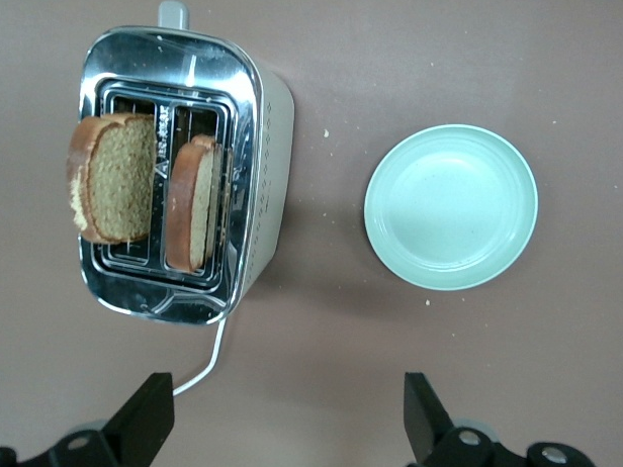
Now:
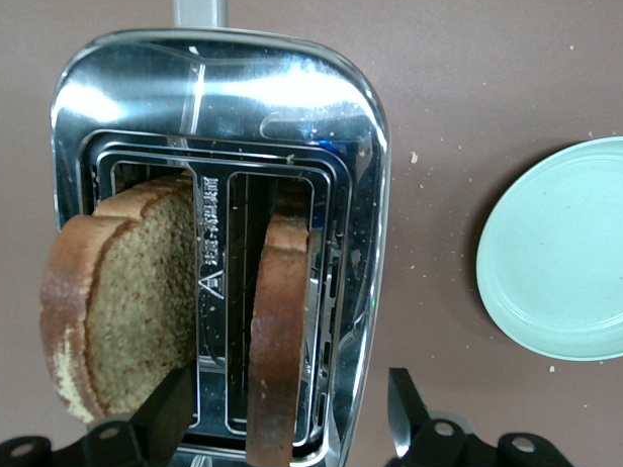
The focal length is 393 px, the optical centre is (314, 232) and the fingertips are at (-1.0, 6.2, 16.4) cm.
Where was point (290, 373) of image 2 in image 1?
[188, 197]
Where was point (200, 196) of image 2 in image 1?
[158, 115]
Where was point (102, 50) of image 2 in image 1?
[113, 35]
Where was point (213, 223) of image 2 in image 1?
[164, 133]
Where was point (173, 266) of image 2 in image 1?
[142, 163]
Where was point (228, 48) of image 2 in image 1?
[177, 38]
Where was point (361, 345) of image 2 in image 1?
[246, 215]
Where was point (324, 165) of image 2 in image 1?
[225, 104]
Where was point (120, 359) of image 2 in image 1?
[105, 197]
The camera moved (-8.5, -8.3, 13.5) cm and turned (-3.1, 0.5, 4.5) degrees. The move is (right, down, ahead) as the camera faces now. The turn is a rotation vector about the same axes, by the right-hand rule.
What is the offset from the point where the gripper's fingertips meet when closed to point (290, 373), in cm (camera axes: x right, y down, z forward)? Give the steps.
Same point in image 1: (188, 197)
Lens distortion: small
Corrected for the turn = (188, 197) rotated by (3.1, -0.5, -4.5) degrees = (180, 186)
Shift in y = 186 - 373 = -187 px
Pixels from centre = 186 - 232 = -46 px
Depth = (focal length * move down - pixels from centre * move ahead) / shift = (393 * (-8.3) - (-46) * 13.5) / (-187) = (-3261.9 - (-621)) / (-187) = -2640.9 / (-187) = 14.1 cm
Right of the camera = (x - centre x) * depth / focal length = (290 - 314) * 14.1 / 393 = -0.9 cm
Down from the camera = (y - centre y) * depth / focal length = (373 - 232) * 14.1 / 393 = 5.1 cm
From the fingertips = (right, down, depth) - fingertips = (-0.9, 5.1, 14.1) - (-1.0, 6.2, 16.4) = (0.1, -1.1, -2.3) cm
Between the fingers? maybe
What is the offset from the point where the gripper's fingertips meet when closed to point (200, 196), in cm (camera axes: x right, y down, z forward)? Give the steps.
Same point in image 1: (158, 115)
Lens distortion: small
Corrected for the turn = (158, 115) rotated by (3.1, -0.5, -4.5) degrees = (142, 104)
Shift in y = 104 - 196 = -92 px
Pixels from centre = 104 - 232 = -128 px
Depth = (focal length * move down - pixels from centre * move ahead) / shift = (393 * (-8.3) - (-128) * 13.5) / (-92) = (-3261.9 - (-1728)) / (-92) = -1533.9 / (-92) = 16.7 cm
Right of the camera = (x - centre x) * depth / focal length = (200 - 314) * 16.7 / 393 = -4.8 cm
Down from the camera = (y - centre y) * depth / focal length = (196 - 232) * 16.7 / 393 = -1.5 cm
From the fingertips = (right, down, depth) - fingertips = (-4.8, -1.5, 16.7) - (-1.0, 6.2, 16.4) = (-3.8, -7.7, 0.3) cm
Between the fingers? no
